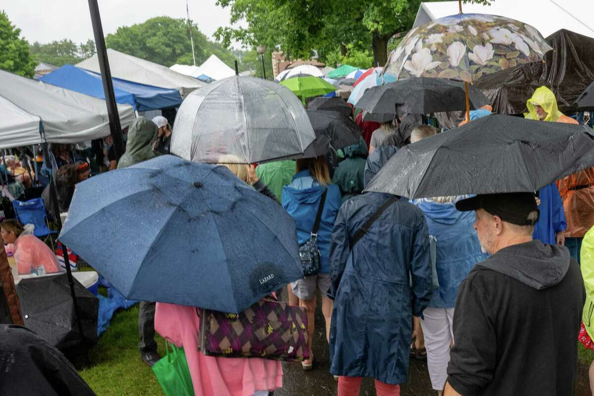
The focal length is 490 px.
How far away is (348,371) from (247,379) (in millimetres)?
1004

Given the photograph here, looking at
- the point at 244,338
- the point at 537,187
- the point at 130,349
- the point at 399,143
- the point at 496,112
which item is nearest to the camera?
the point at 537,187

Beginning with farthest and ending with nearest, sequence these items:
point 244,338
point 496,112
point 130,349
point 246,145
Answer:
point 496,112
point 130,349
point 246,145
point 244,338

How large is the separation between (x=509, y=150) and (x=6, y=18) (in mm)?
61864

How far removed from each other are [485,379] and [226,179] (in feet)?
5.21

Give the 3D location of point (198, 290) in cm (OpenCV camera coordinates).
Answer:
(-45, 42, 226)

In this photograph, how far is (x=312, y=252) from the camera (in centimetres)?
429

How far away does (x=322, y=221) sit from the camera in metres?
4.37

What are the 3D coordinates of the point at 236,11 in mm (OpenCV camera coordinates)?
(-3967, -12293, 32531)

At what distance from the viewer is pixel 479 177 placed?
1.93 metres

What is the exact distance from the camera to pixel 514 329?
1.85 metres

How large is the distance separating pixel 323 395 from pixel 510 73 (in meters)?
6.51

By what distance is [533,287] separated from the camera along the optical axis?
181 centimetres

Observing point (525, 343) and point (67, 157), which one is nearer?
point (525, 343)

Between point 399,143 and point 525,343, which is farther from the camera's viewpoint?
point 399,143

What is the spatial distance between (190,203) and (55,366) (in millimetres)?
1136

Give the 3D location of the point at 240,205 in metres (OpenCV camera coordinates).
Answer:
(-0.29, 0.04, 2.55)

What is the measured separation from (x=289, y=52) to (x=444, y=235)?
1507 cm

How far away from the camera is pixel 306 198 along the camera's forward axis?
4316 mm

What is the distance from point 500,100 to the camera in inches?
317

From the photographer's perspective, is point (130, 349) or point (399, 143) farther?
point (399, 143)

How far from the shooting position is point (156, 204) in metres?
2.42

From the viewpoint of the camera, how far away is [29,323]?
15.2 feet
